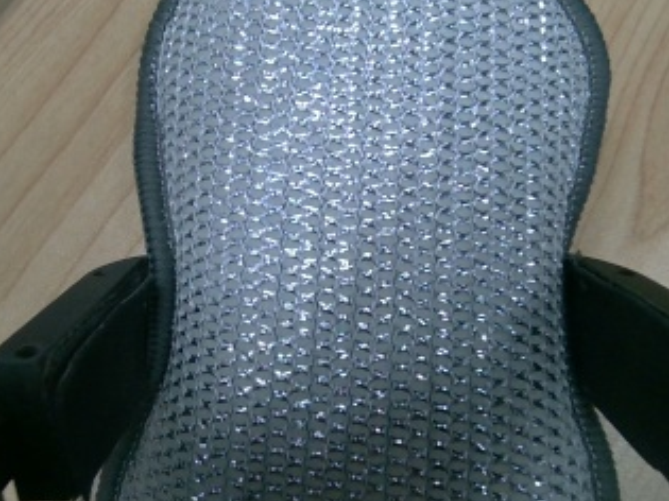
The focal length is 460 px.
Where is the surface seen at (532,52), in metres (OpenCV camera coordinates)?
(0.035, -0.036, 0.085)

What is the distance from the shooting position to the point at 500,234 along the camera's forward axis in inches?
3.28

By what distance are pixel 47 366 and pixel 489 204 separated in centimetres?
7.2

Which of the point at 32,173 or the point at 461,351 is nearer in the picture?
the point at 461,351

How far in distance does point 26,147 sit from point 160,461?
7.7 centimetres

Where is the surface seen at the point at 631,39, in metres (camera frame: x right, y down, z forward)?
(0.068, -0.049, 0.110)

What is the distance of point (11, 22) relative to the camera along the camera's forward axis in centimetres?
10.4

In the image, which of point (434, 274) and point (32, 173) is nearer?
point (434, 274)

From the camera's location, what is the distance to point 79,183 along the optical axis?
0.101 metres

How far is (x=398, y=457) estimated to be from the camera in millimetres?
78

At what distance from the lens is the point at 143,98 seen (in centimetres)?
8.2

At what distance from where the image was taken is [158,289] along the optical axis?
80mm

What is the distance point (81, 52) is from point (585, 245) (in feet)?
0.407

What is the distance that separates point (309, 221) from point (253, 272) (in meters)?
0.013

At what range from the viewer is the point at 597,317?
0.079 metres

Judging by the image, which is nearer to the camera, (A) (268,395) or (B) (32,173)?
(A) (268,395)

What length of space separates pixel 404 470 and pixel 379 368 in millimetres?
17

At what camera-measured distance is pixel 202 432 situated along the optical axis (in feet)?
0.253

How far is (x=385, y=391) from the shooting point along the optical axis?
0.078 meters

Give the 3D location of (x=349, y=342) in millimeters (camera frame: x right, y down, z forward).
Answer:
(2, 16, 78)

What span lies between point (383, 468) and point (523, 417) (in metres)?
0.026
